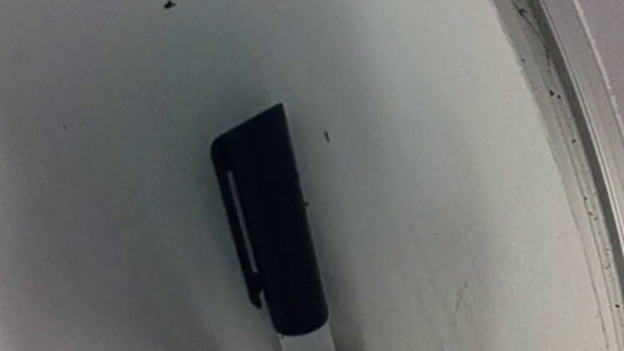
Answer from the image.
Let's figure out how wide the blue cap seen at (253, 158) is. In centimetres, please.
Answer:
1.5 centimetres
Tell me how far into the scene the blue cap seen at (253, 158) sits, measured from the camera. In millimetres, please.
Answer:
91 millimetres
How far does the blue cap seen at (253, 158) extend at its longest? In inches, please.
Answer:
1.7 inches
